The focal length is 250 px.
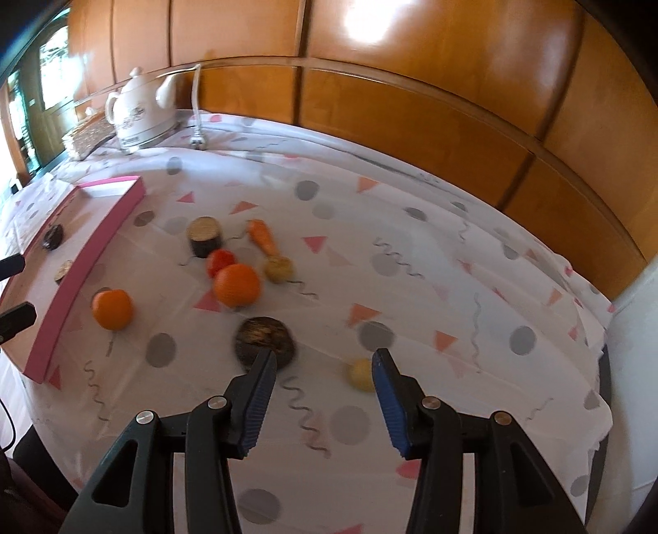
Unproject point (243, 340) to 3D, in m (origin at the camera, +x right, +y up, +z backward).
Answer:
(-0.059, -0.039, -0.176)

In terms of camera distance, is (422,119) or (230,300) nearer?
(230,300)

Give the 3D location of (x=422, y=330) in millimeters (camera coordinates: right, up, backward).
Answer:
(94, -42, -225)

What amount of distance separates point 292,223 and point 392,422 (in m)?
0.247

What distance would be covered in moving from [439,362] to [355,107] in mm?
382

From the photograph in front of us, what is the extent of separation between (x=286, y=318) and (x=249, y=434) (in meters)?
0.152

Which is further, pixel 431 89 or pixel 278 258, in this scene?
pixel 431 89

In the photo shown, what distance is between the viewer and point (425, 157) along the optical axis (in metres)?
0.343

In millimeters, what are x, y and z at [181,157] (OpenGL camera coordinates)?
(-219, 200, -308)

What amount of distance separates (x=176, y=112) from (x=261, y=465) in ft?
2.168

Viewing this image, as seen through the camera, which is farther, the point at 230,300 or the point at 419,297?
the point at 419,297

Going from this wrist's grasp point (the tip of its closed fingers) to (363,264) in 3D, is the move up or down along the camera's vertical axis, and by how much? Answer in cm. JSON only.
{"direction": "up", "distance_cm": 6.0}

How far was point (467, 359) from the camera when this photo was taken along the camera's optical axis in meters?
0.211

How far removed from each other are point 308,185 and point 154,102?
0.409m

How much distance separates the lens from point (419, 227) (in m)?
0.280

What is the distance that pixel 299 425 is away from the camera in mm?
167

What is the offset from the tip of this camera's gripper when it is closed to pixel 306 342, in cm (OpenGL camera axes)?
(-1.5, -1.0, -7.7)

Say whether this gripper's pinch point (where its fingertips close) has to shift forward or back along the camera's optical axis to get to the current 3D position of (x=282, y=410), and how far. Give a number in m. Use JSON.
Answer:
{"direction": "forward", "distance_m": 0.043}

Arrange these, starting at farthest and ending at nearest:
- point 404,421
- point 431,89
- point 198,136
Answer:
point 198,136 → point 431,89 → point 404,421

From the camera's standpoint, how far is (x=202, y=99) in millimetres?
406

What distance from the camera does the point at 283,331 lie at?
18.8cm

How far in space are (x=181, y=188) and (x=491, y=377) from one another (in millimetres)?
445

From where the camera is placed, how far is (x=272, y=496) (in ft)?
0.426

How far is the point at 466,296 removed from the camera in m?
0.237

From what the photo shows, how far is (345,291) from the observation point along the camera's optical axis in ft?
0.792

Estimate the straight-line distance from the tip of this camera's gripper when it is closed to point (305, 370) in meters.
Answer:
0.072

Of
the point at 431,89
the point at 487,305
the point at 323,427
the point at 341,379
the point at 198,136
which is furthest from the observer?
the point at 198,136
